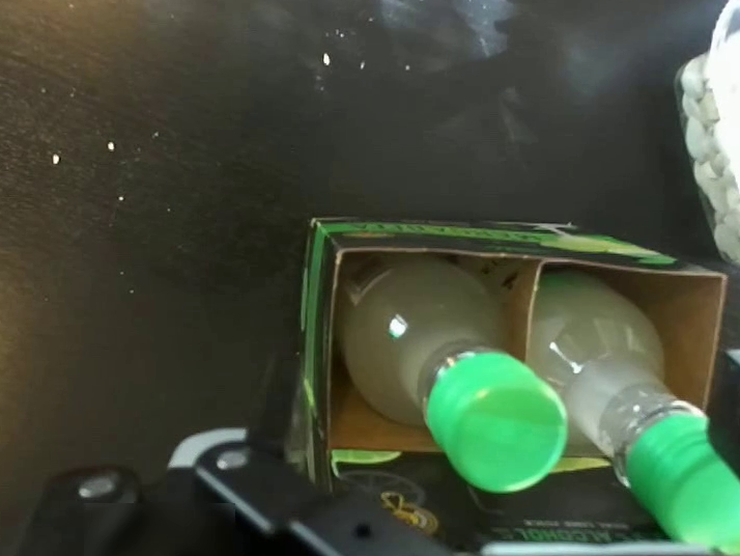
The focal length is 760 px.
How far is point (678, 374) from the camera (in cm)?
22.9
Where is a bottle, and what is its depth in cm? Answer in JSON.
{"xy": [436, 380], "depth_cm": 18.0}
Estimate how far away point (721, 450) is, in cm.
15.6
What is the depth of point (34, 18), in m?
0.277
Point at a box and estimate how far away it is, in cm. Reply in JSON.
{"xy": [363, 452], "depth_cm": 20.4}
